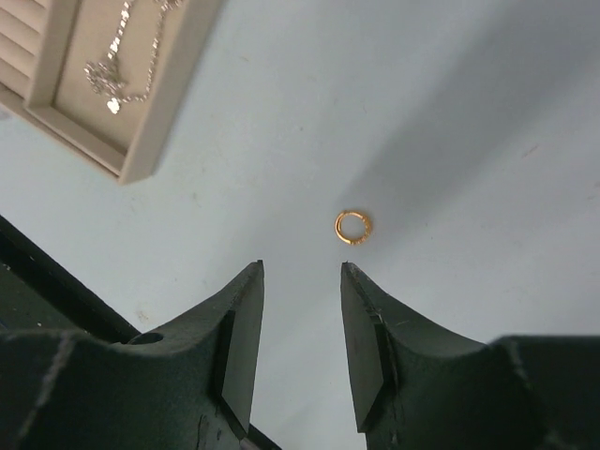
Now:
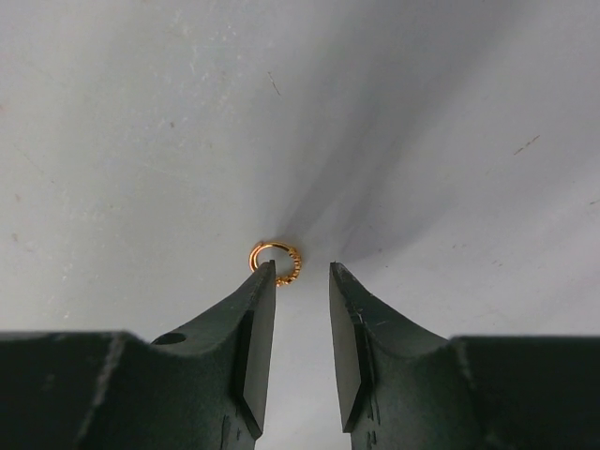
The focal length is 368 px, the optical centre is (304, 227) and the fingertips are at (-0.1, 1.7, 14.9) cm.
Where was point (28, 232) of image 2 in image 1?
[203, 193]
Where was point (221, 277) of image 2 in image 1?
[314, 237]
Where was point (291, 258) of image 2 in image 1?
[363, 224]
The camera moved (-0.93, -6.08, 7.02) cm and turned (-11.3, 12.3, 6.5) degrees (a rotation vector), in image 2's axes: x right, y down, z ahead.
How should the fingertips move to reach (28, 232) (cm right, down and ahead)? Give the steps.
In image 1: (203, 193)
Lens distortion: small
Corrected for the turn = (203, 193) rotated by (11.3, -12.3, -6.5) degrees = (97, 129)
Shift in y = 129 - 232 = -103 px
Pixels from centre = 129 - 227 = -98 px
Depth = (focal length · move down - pixels from centre · move ahead) / shift = (368 · (-6.08) - (-98) · 7.02) / (-103) = (-2237.44 - (-687.96)) / (-103) = -1549.48 / (-103) = 15.0 cm
Right of the camera ≈ -11.4 cm
Down from the camera ≈ 0.2 cm
From the fingertips = (right, down, depth) - fingertips = (-11.4, 0.2, 15.0) - (-0.1, 1.7, 14.9) = (-11.3, -1.5, 0.1) cm
Between the fingers? no
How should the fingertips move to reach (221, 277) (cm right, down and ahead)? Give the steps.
In image 1: (314, 237)
Lens distortion: small
Corrected for the turn = (314, 237) rotated by (11.3, -12.3, -6.5) degrees = (231, 167)
Shift in y = 167 - 277 = -110 px
Pixels from centre = 167 - 227 = -60 px
Depth = (focal length · move down - pixels from centre · move ahead) / shift = (368 · (-6.08) - (-60) · 7.02) / (-110) = (-2237.44 - (-421.2)) / (-110) = -1816.24 / (-110) = 16.5 cm
Right of the camera = (x - centre x) · depth / focal length = (221 - 304) · 16.5 / 368 = -3.7 cm
Down from the camera = (y - centre y) · depth / focal length = (277 - 227) · 16.5 / 368 = 2.2 cm
From the fingertips = (right, down, depth) - fingertips = (-3.7, 2.2, 16.5) - (-0.1, 1.7, 14.9) = (-3.6, 0.5, 1.6) cm
Between the fingers? maybe
